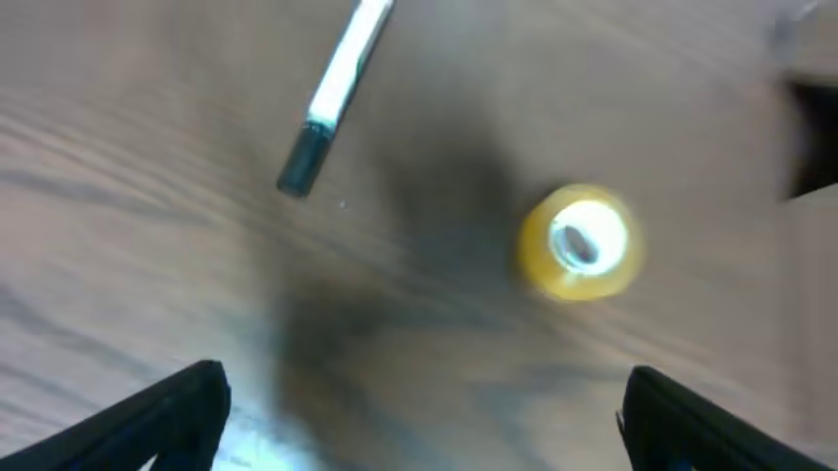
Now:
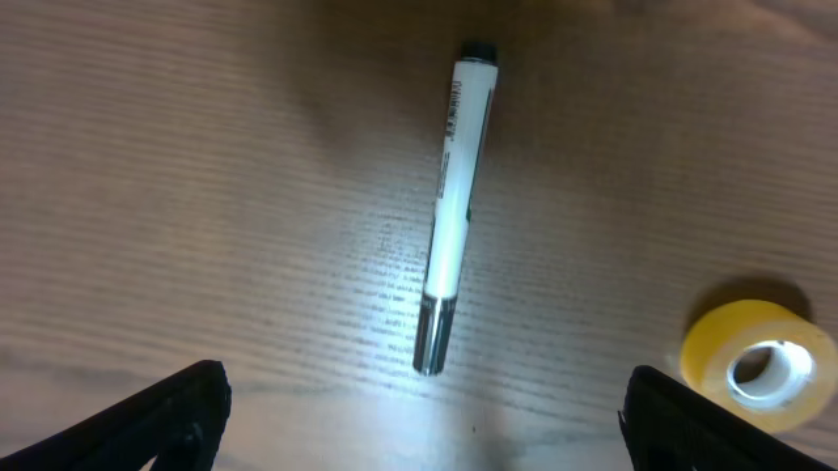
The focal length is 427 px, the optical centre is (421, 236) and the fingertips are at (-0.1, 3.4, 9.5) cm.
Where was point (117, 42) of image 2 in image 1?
out of view
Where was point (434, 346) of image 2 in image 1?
[305, 169]
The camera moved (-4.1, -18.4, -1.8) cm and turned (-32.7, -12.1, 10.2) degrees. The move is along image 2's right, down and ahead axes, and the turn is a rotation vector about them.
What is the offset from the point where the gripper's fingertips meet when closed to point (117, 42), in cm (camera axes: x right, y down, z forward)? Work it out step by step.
Match in image 1: out of view, so can't triangulate
Depth by eye ≈ 17.1 cm
Right of the camera ≈ -12.4 cm
Down from the camera ≈ -7.9 cm
From the fingertips = (right, down, depth) - fingertips = (-12.4, -7.9, 17.1) - (-0.1, 3.4, 9.5) = (-12.3, -11.3, 7.6) cm
Is that point where the fingertips would close? no
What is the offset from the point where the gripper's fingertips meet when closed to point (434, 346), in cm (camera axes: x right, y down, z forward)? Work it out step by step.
Match in image 1: (305, 169)
Lens distortion: small
With the camera's turn undone = (305, 169) rotated by (32.7, 12.1, -10.2) degrees = (342, -109)
Parallax in y = -109 - 346 = -455 px
Pixels from centre = -109 - 236 = -345 px
Depth = (focal length * move down - pixels from centre * move ahead) / parallax = (427 * (-18.4) - (-345) * (-1.8)) / (-455) = (-7856.8 - 621) / (-455) = -8477.8 / (-455) = 18.6 cm
Right of the camera = (x - centre x) * depth / focal length = (434 - 421) * 18.6 / 427 = 0.6 cm
Down from the camera = (y - centre y) * depth / focal length = (346 - 236) * 18.6 / 427 = 4.8 cm
From the fingertips = (right, down, depth) - fingertips = (0.6, 4.8, 18.6) - (-0.1, 3.4, 9.5) = (0.7, 1.4, 9.1) cm
Is that point where the fingertips would close? no
